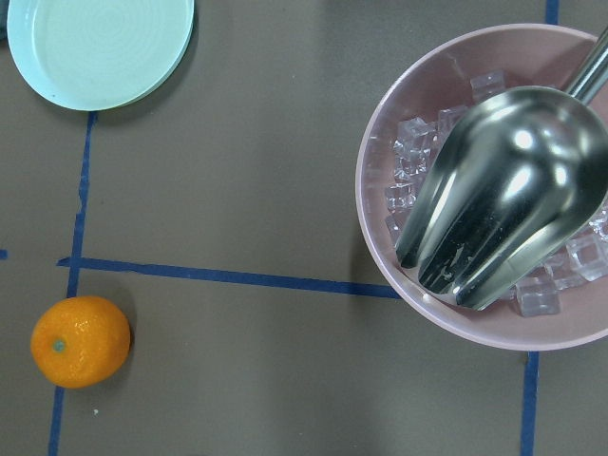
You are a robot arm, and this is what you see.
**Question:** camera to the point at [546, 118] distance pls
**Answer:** 0.259 m

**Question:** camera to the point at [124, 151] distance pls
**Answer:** 0.411 m

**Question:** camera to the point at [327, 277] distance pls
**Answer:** 0.377 m

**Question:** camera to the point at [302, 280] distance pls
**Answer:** 0.379 m

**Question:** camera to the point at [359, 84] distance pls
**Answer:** 0.384 m

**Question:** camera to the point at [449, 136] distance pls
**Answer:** 0.279 m

